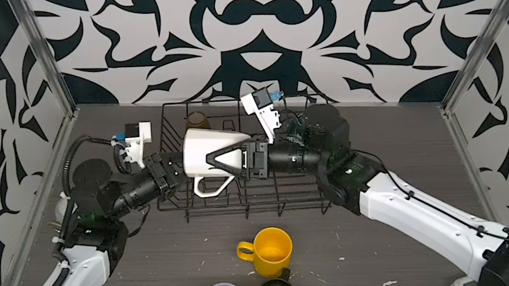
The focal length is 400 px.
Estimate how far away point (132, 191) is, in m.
0.67
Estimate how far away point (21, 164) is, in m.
1.03
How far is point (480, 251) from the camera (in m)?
0.46
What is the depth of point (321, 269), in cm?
90.6
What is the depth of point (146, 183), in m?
0.68
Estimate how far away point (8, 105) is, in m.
0.97
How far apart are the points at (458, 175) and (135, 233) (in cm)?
90.0
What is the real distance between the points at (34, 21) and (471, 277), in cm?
109.4
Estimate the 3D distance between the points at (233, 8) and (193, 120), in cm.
30.7
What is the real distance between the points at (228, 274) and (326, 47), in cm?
66.5
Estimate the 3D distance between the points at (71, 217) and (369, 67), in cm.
91.4
